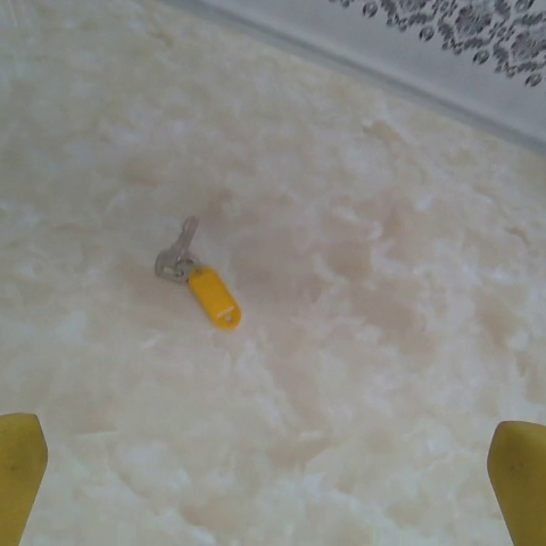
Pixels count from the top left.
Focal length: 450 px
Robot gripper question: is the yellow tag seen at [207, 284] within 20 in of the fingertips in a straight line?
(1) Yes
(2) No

1

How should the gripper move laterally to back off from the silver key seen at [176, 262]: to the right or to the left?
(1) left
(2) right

2

